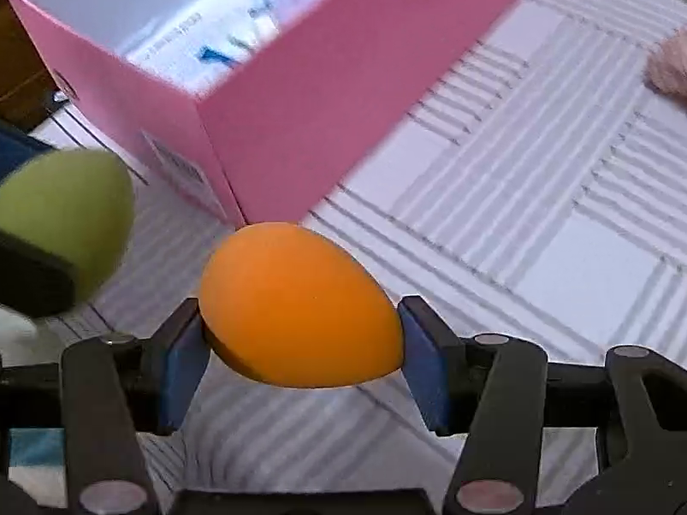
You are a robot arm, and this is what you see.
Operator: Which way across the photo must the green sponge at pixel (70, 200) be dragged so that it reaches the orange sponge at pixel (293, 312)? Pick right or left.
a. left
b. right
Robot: b
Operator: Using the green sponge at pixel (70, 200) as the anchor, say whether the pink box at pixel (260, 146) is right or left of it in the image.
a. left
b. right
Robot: b
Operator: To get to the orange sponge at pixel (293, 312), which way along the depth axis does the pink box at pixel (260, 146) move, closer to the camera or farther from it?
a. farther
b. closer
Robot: b
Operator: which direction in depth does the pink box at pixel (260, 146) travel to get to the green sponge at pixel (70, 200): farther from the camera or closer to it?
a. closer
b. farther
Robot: a
